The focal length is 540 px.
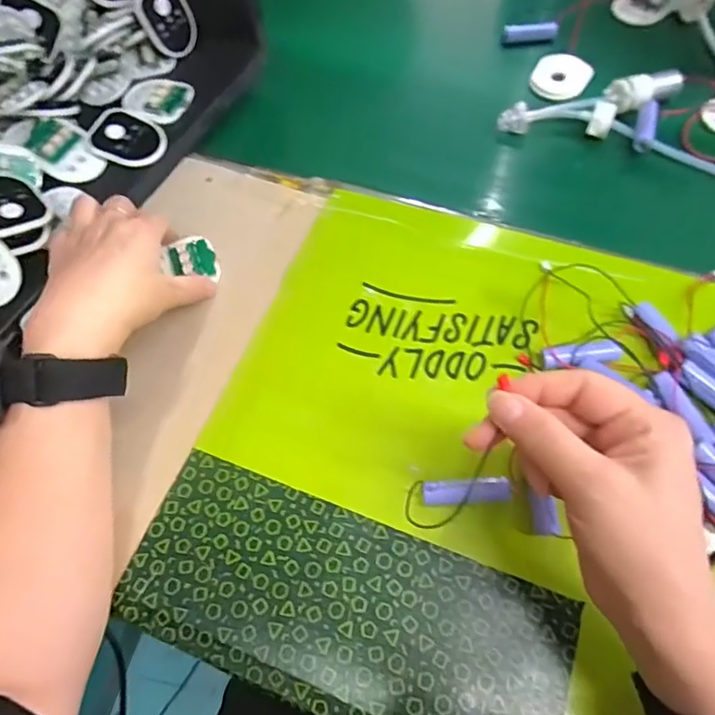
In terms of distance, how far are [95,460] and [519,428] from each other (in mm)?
228

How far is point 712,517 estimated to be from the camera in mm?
306

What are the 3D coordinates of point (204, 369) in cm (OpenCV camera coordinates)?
(-10.8, 0.9, 38.1)

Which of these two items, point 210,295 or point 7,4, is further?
point 7,4

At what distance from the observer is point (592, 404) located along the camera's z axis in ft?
0.787

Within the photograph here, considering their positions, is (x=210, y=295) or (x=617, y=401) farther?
(x=210, y=295)

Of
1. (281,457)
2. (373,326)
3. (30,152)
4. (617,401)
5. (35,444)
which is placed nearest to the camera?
(617,401)

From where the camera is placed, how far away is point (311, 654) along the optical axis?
0.950 feet

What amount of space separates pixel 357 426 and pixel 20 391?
190mm

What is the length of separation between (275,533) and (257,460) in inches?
1.87

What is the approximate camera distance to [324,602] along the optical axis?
0.992 ft

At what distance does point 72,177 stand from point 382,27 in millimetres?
461

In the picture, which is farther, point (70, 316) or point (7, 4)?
point (7, 4)

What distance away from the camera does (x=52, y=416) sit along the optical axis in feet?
0.918

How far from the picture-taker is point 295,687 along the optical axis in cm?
28.5

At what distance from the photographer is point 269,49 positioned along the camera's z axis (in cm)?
65.4

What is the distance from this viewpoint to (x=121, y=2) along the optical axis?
491mm

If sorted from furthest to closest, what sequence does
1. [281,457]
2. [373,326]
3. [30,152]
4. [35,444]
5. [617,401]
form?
1. [30,152]
2. [373,326]
3. [281,457]
4. [35,444]
5. [617,401]

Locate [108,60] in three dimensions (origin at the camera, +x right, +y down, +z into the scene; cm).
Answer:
(-23.1, -27.5, 50.1)

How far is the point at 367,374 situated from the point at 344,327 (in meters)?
0.041

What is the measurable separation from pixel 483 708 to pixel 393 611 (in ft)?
0.207

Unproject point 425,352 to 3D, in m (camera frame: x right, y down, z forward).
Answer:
(0.047, -0.003, 0.374)

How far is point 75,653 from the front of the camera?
0.282 metres
